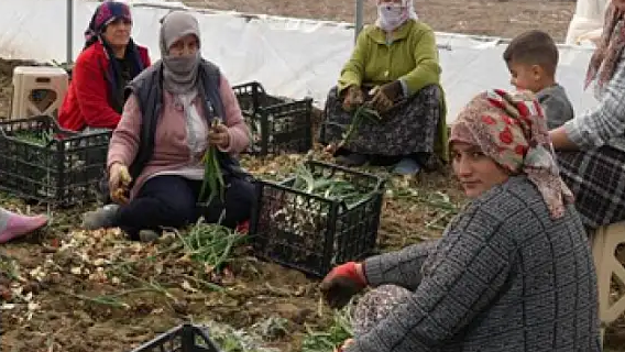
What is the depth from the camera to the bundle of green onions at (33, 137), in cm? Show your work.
Opposite edges: (13, 134), (53, 141)
Real size across the view ~ 23.5 cm
Size in the image = sqrt((53 - 13)**2 + (141 - 134)**2) = 41 px
Focal length ~ 1290 px
Distance from the camera = focal length * real size / size in the image = 1290 * 23.5 / 41 = 739.4 cm
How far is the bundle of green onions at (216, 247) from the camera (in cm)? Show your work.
Opposite edges: (176, 233), (246, 233)
Real size across the view ~ 34.0 cm
Size in the image = 246 - 176 = 70 px
Distance from the camera = focal length * real size / size in the image = 1290 * 34.0 / 70 = 626.6 cm
